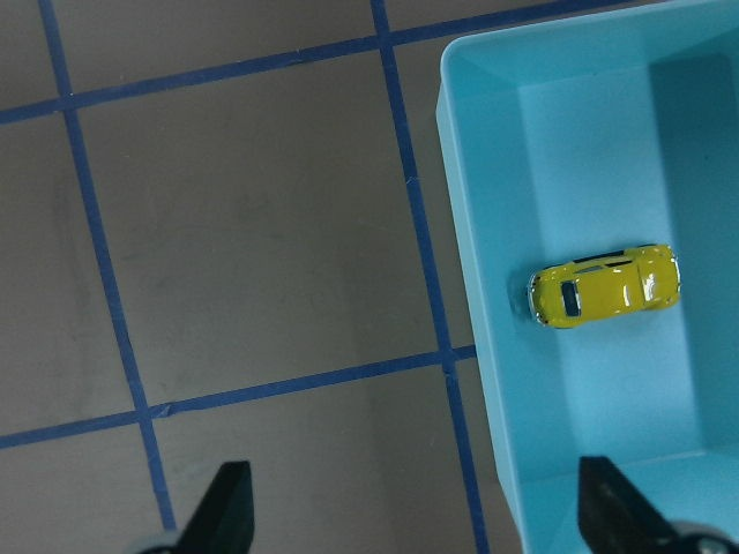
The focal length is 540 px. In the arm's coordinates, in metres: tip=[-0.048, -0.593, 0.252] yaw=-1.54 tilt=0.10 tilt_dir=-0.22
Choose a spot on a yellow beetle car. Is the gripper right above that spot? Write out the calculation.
Yellow beetle car: at (581, 291)
Spot straight below the gripper: (381, 347)
Gap right in the picture ≈ 0.137 m
Gap up in the picture ≈ 0.041 m
Picture right, in the arm's axes = (cos(yaw), sin(yaw)) = (cos(-1.54), sin(-1.54)) = (0.031, -1.000)
Picture up, in the arm's axes = (-sin(yaw), cos(yaw)) = (1.000, 0.031)
Move = gap right × picture right + gap up × picture up = 0.137 × (0.031, -1.000) + 0.041 × (1.000, 0.031) = (0.045, -0.136) m
Goal = tip + move = (-0.048, -0.593) + (0.045, -0.136) = (-0.003, -0.729) m
Length of the move = √(0.045² + (-0.136)²) = 0.143 m
Lined up (within 0.02 m)? 0.143 ≥ 0.02, so no
